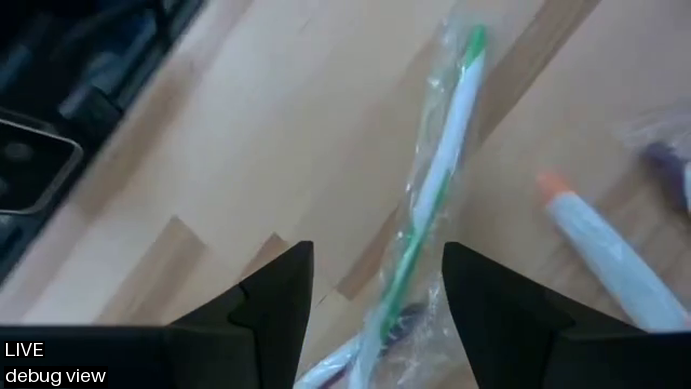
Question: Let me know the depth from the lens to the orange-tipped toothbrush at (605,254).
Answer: roughly 0.118 metres

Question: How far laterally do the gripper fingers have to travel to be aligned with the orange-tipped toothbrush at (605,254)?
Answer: right by 0.077 metres

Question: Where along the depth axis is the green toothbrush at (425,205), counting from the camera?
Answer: roughly 0.134 metres

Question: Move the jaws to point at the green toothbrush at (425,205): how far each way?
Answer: right by 0.020 metres and up by 0.005 metres

